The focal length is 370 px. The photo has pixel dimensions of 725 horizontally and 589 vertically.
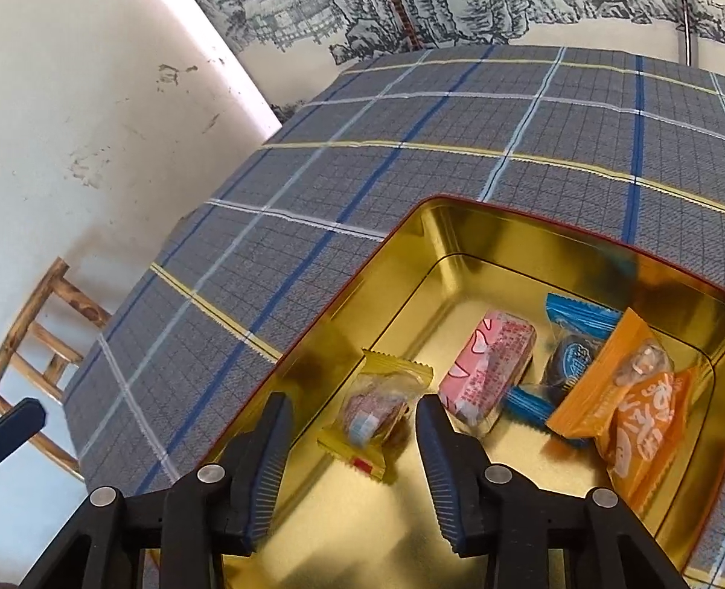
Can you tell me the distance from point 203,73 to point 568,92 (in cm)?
92.2

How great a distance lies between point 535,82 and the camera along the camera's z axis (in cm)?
32.0

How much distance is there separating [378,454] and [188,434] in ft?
0.480

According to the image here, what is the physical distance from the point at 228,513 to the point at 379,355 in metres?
0.124

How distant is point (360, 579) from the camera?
0.436 feet

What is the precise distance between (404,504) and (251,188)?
1.205ft

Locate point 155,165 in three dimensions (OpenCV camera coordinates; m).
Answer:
(-0.536, -0.343, 0.819)

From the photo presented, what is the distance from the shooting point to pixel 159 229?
882 millimetres

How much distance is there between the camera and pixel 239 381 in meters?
0.234

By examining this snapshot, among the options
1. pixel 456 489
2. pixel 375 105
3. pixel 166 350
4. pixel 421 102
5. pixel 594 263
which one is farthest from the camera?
pixel 375 105

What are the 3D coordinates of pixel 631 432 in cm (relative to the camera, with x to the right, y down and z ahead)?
(9.6, 4.8, 9.9)

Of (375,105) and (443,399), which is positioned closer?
(443,399)

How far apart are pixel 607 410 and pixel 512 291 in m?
0.094

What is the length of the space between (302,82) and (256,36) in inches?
6.79

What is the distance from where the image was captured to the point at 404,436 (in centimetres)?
17.0

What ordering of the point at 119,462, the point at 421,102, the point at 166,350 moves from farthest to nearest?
the point at 421,102
the point at 166,350
the point at 119,462

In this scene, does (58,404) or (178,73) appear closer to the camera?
(58,404)

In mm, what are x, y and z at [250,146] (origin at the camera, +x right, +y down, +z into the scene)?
(-326, -440, 1001)

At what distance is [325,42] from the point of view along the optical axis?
66.3 centimetres

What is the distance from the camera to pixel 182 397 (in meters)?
0.247

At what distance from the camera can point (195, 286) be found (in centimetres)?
32.8

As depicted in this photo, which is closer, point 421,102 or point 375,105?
point 421,102

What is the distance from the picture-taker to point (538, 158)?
250 mm
